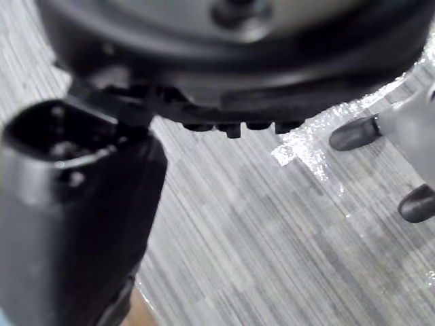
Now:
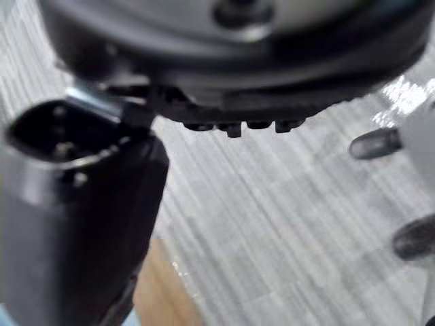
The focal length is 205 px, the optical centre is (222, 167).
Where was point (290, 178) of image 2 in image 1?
[213, 201]
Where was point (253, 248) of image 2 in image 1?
[190, 260]
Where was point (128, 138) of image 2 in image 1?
on the gripper
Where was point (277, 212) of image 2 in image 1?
[206, 230]
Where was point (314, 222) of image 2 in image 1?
[232, 238]
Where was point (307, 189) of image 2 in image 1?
[226, 211]
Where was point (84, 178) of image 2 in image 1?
on the gripper
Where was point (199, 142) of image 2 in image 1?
hidden
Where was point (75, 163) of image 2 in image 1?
on the gripper
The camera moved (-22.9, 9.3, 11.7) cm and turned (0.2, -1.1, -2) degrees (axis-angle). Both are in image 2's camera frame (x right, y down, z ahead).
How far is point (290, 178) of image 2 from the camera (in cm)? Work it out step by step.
Match in image 1: (213, 201)
Lens distortion: small
Without the rotation = (213, 201) rotated by (-0.2, 1.1, 2) degrees = (216, 201)
Parallax in x = 216 - 290 = -74 px
Pixels from centre = 216 - 222 = -6 px
Depth = (focal length * move right - pixels from centre * move ahead) / parallax = (205 * (-22.9) - (-6) * 11.7) / (-74) = (-4694.5 - (-70.2)) / (-74) = -4624.3 / (-74) = 62.5 cm
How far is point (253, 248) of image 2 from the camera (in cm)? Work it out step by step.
Match in image 1: (190, 260)
Lens distortion: small
Without the rotation = (190, 260) rotated by (-0.2, 1.1, 2) degrees = (191, 259)
Parallax in x = 191 - 253 = -62 px
Pixels from centre = 191 - 222 = -31 px
Depth = (focal length * move right - pixels from centre * move ahead) / parallax = (205 * (-22.9) - (-31) * 11.7) / (-62) = (-4694.5 - (-362.7)) / (-62) = -4331.8 / (-62) = 69.9 cm
